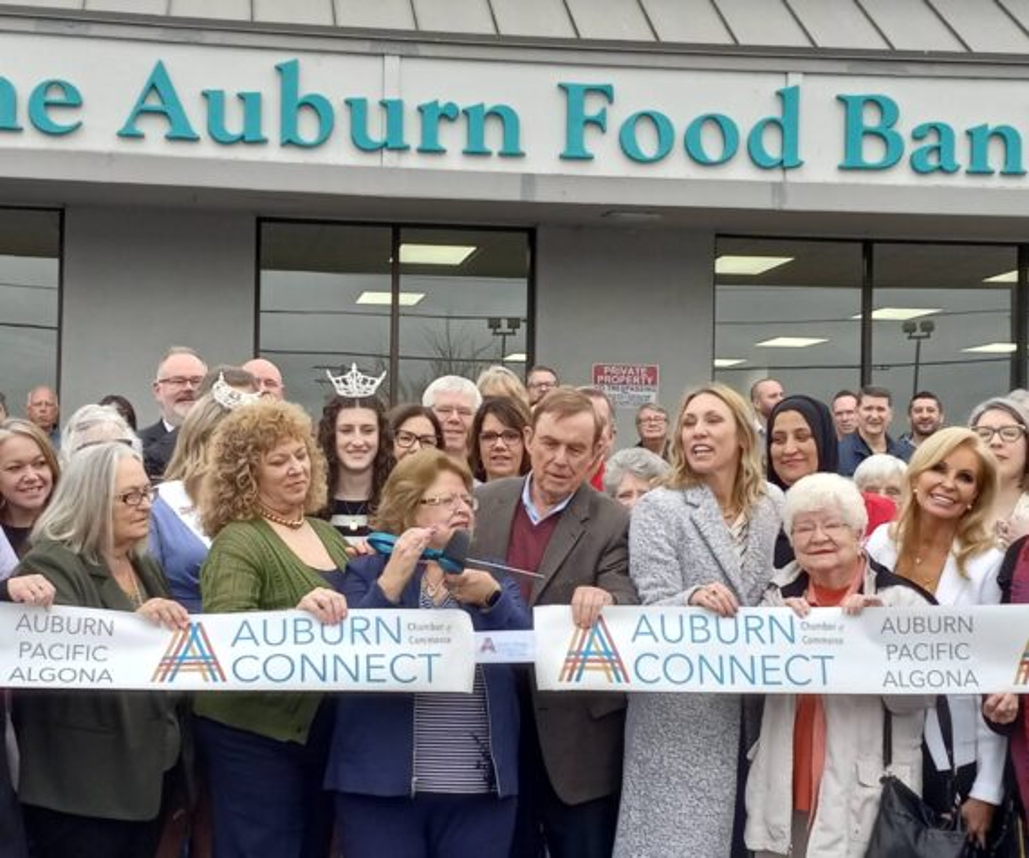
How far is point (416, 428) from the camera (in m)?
6.027
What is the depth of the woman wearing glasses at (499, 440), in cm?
602.7
